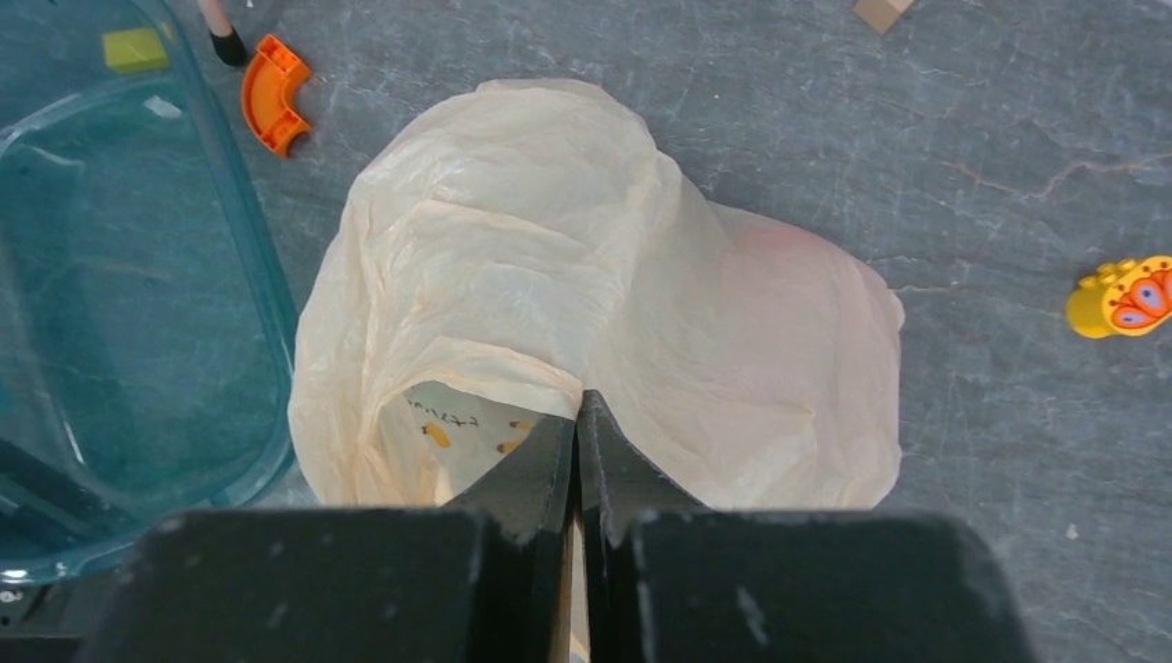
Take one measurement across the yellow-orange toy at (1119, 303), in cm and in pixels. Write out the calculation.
Real size ≈ 5.0 cm
Edge pixels: (1117, 262), (1122, 333)
Apparent size = √((1122 - 1117)² + (333 - 262)²) = 71 px
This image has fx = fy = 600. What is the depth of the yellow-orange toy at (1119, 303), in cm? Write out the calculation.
Depth = focal length × real size / apparent size = 600 × 5.0 / 71 = 42.3 cm
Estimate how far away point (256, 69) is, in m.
0.438
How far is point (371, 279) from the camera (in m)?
0.204
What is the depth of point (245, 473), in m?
0.416
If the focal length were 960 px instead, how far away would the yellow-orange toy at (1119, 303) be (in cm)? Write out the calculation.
Depth = focal length × real size / apparent size = 960 × 5.0 / 71 = 67.6 cm
